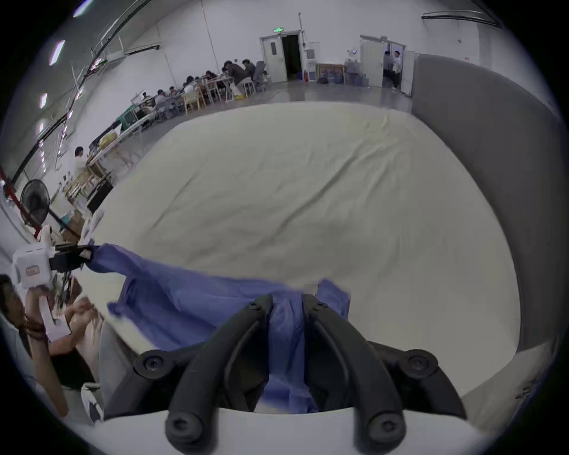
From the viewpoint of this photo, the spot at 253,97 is 369.4cm away.
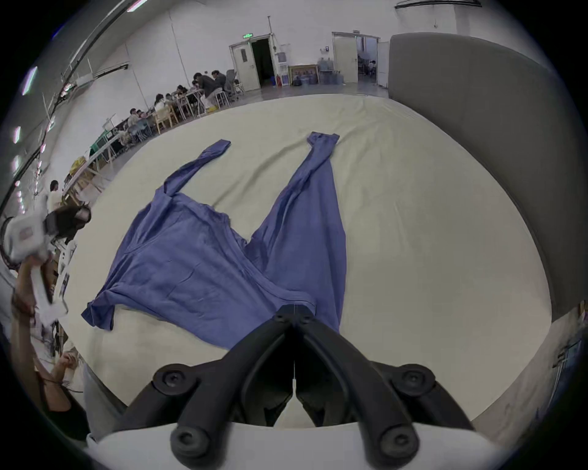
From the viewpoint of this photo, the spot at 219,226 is 28.7cm away.
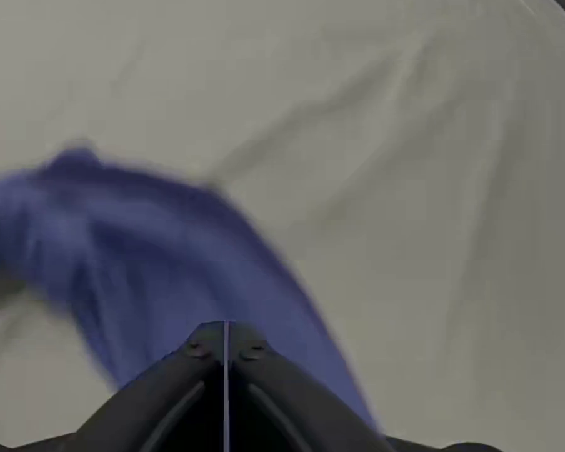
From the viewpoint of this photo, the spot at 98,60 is 30.9cm away.
